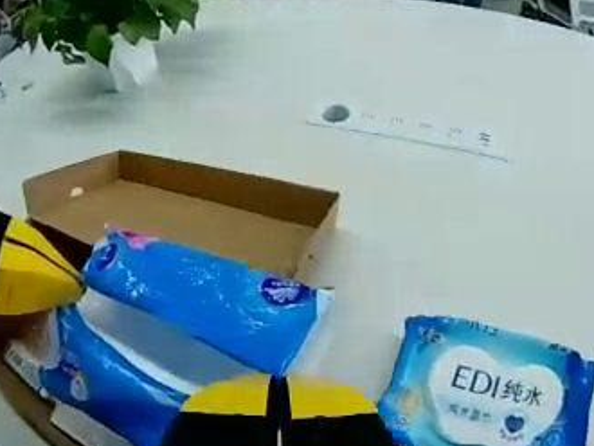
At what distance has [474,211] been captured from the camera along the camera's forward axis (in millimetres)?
385

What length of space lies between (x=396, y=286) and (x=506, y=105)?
37.1 cm

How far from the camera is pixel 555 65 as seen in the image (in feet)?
1.897

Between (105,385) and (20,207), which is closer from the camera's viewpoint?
(105,385)

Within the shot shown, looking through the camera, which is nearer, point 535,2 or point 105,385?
point 105,385

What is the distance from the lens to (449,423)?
22.4 cm

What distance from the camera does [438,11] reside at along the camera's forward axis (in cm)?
77.6

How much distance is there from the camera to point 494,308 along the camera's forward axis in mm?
310

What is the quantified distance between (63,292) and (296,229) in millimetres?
254

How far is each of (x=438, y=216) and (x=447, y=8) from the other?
2.327 ft

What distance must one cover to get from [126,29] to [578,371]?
752 millimetres

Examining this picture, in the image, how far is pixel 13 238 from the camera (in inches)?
5.27

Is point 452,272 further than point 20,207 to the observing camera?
No

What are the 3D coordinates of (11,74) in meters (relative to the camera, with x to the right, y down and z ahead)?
(-1.039, -0.536, 1.017)

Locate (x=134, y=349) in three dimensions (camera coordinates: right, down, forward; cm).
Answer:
(-6.7, 5.4, 14.1)

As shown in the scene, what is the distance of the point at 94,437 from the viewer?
0.213m

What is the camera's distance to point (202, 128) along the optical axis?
549 millimetres

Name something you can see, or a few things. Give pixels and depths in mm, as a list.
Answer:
- potted plant [114, 4]: 527 mm
- white bench [512, 198]: 388 mm
